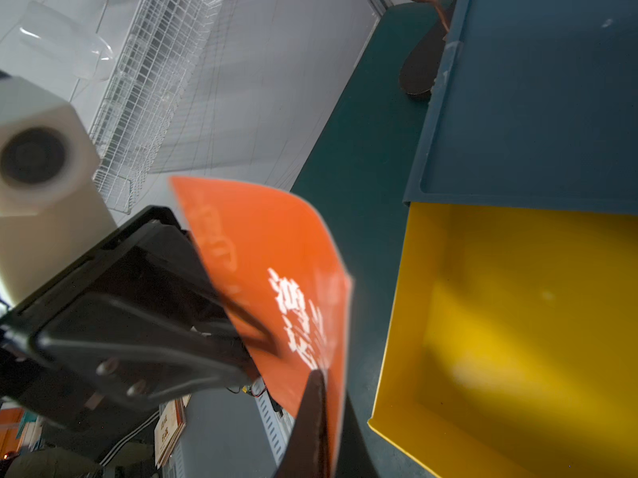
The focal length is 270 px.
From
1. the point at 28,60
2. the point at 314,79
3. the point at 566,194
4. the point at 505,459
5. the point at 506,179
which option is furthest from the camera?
the point at 314,79

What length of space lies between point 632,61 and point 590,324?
0.141 meters

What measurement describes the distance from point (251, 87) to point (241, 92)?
25 mm

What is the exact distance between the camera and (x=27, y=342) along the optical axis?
9.8 centimetres

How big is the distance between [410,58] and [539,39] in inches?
16.75

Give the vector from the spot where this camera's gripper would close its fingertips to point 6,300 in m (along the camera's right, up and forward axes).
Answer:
(-0.132, 0.025, 0.016)

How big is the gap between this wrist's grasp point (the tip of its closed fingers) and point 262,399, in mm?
542

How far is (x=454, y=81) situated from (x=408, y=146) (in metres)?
0.303

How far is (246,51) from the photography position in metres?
0.566

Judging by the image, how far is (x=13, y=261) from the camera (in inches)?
4.40

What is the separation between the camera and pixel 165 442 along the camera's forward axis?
768mm

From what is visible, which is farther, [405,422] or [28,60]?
[28,60]

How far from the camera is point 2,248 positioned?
0.109 metres

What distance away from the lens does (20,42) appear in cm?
39.9

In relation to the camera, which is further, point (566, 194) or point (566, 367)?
point (566, 367)

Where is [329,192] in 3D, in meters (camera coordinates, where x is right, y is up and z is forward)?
(0.025, 0.099, 0.606)

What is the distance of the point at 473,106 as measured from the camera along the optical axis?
0.190m

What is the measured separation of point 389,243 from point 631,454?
33.1 centimetres

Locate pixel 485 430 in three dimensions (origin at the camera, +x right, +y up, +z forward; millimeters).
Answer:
(120, -129, 197)

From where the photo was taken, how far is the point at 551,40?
172 millimetres

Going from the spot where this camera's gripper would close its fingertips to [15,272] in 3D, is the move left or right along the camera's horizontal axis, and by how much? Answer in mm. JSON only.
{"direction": "left", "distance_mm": 129}

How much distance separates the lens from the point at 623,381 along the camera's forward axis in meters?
0.160

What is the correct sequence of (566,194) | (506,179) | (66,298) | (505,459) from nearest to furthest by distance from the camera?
(66,298)
(566,194)
(506,179)
(505,459)

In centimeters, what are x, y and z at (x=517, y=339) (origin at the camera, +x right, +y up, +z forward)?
(14.2, -6.7, 19.4)

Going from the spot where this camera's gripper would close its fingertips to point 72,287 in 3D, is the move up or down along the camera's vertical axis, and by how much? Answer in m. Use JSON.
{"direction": "up", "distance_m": 0.030}

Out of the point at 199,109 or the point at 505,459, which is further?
the point at 199,109

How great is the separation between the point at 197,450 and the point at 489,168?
0.836m
